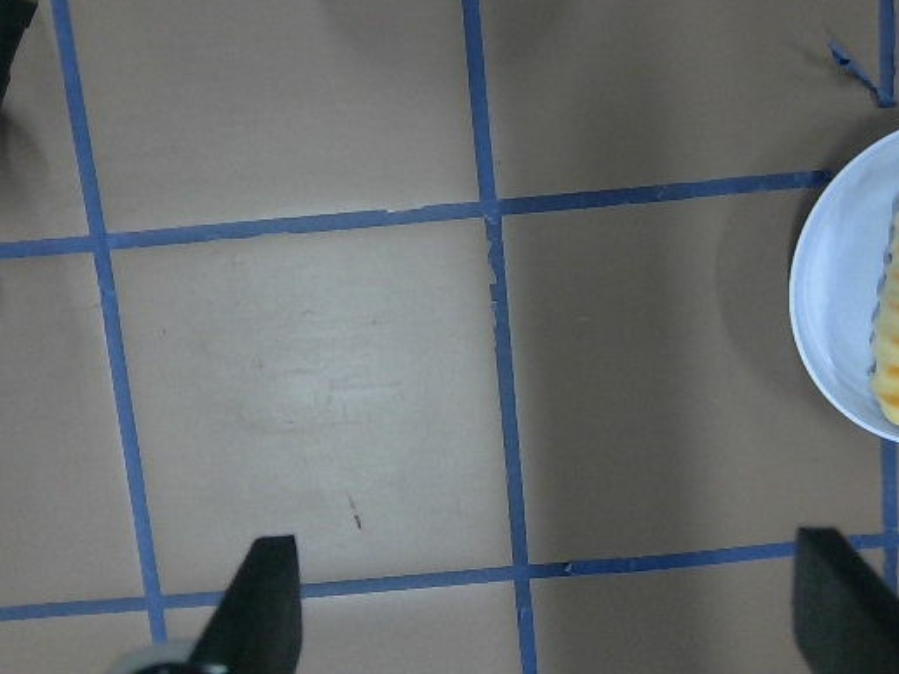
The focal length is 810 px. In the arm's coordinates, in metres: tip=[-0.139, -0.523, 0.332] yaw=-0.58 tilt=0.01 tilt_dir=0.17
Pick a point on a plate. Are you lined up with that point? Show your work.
Plate: pixel (844, 239)
Spot straight below the gripper: (499, 294)
Offset right in the image: about 0.208 m
Offset up in the image: about 0.029 m
Image right, in the arm's axes = (cos(yaw), sin(yaw)) = (cos(-0.58), sin(-0.58)) = (0.836, -0.548)
Image up, in the arm's axes = (-sin(yaw), cos(yaw)) = (0.548, 0.836)
Move = offset right * image right + offset up * image up = 0.208 * (0.836, -0.548) + 0.029 * (0.548, 0.836) = (0.190, -0.090) m
Goal = tip + move = (-0.139, -0.523) + (0.190, -0.090) = (0.051, -0.613) m
Distance to move = sqrt(0.190^2 + (-0.090)^2) = 0.210 m
Lined up (within 0.02 m)? 0.210 >= 0.02, so no
